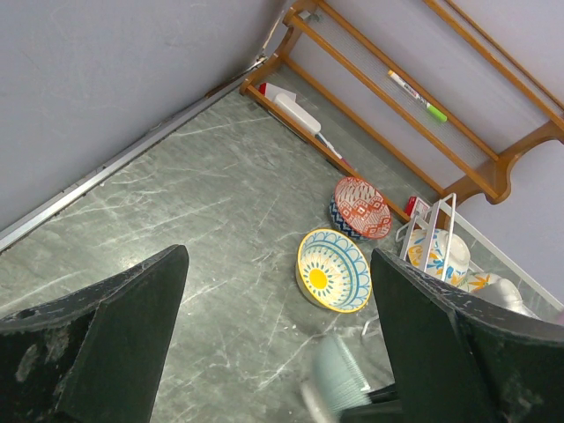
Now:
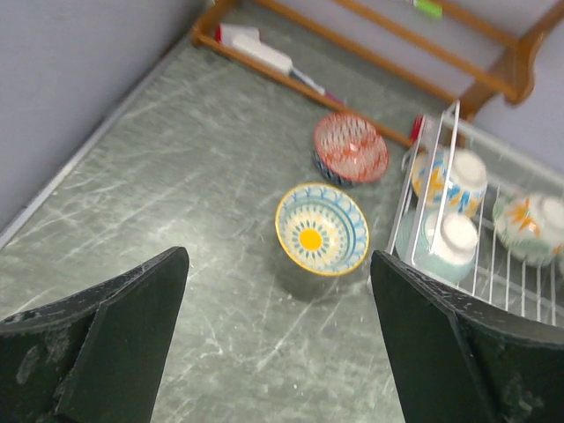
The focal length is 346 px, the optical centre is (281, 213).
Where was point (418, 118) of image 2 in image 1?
[411, 198]
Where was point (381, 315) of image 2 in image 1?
on the gripper
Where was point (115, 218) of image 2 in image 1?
[152, 220]
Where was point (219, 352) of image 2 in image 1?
[227, 366]
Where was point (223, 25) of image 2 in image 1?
[267, 83]
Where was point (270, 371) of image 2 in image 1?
[269, 393]
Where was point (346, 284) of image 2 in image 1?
[343, 326]
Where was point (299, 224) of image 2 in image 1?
[310, 263]
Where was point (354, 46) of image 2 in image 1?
[368, 127]
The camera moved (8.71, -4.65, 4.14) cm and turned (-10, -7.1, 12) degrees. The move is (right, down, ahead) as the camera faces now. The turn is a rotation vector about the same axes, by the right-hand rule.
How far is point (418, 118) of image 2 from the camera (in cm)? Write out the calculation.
Same point in image 1: (411, 198)
Lens distortion: small
Without the rotation = (411, 198) rotated by (10, 7.1, -12) degrees = (454, 100)
Disparity in x = 454 - 418 = 36 px
Pixels from centre = 454 - 281 = 173 px
Depth = (focal length · move right - pixels from centre · move ahead) / disparity = (346 · 8.71 - 173 · 4.14) / 36 = (3013.66 - 716.22) / 36 = 2297.44 / 36 = 63.8 cm
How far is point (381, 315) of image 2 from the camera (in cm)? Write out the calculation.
Same point in image 1: it moves with the camera, so can't triangulate
Depth by eye ≈ 13.4 cm
